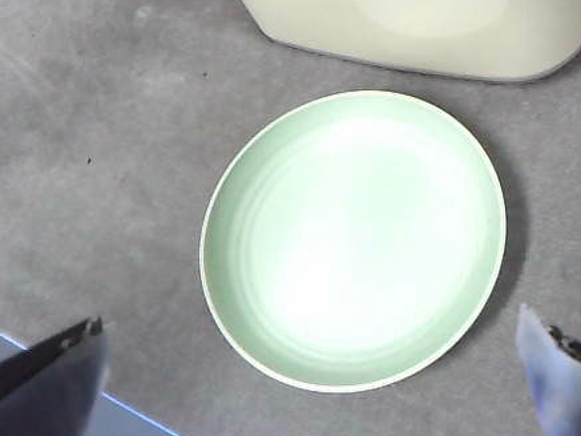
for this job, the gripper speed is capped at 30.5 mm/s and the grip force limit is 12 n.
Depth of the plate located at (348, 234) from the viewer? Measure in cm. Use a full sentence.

By my estimate, the plate located at (348, 234) is 39.6 cm from the camera.

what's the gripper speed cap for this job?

30.5 mm/s

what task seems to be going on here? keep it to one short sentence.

the gripper seems to be hovering over a dish, maybe about to pick it up or put something in it.

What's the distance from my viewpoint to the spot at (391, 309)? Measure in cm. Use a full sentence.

Seen from the camera, the spot at (391, 309) lies at a depth of 36.8 cm.

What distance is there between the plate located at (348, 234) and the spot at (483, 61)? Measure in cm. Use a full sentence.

The actual distance between the plate located at (348, 234) and the spot at (483, 61) is close to 13.8 cm.

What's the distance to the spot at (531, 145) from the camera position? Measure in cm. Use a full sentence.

The spot at (531, 145) lies at roughly 37.6 cm from the camera.

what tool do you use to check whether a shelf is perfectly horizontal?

a spirit level

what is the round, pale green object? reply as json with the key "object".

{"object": "plate"}

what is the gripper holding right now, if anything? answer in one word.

nothing

